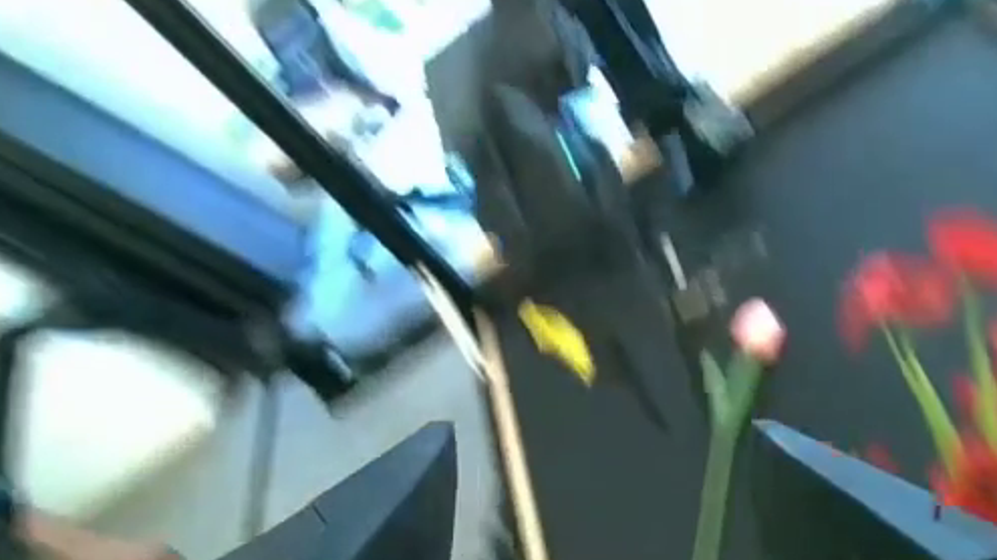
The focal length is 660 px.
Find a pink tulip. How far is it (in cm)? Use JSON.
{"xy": [754, 325], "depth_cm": 66.0}
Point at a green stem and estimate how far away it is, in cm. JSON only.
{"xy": [746, 367], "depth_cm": 64.0}
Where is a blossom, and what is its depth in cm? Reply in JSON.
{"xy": [977, 244], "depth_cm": 58.3}
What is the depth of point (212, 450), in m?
2.911
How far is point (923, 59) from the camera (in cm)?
75.1
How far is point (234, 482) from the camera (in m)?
2.645
